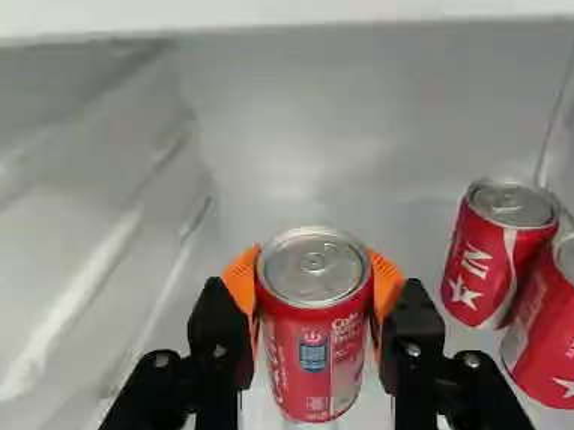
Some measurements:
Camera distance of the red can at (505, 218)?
8.4 inches
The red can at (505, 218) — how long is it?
4.1 inches
